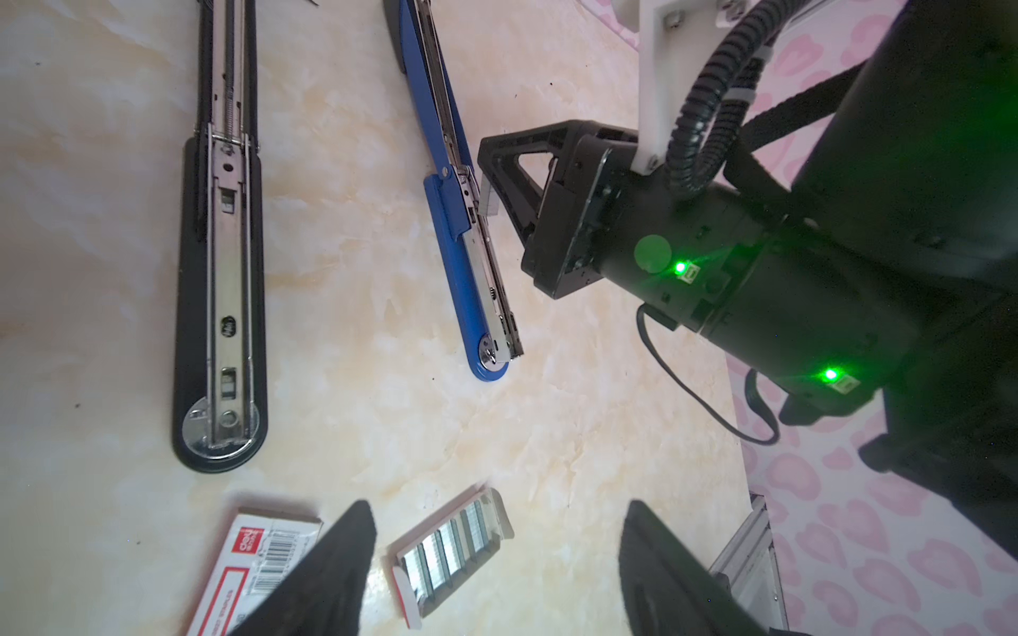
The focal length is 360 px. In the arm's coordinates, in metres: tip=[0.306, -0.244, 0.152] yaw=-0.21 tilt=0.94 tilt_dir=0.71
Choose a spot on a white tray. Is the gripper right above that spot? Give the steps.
White tray: at (404, 592)
Going straight down, the gripper lands at: (328, 461)
Offset right in the image ≈ 0.048 m
Offset up in the image ≈ -0.074 m
Image right, in the arm's axes = (cos(yaw), sin(yaw)) = (cos(-0.21), sin(-0.21)) = (0.978, -0.208)
Image up, in the arm's axes = (-sin(yaw), cos(yaw)) = (0.208, 0.978)
Move = offset right × image right + offset up × image up = 0.048 × (0.978, -0.208) + (-0.074) × (0.208, 0.978) = (0.032, -0.082) m
New position = tip + move = (0.306, -0.244) + (0.032, -0.082) = (0.338, -0.326) m
Length of the move = √(0.032² + (-0.082)²) = 0.088 m
Lined up (within 0.02 m)? 0.088 ≥ 0.02, so no
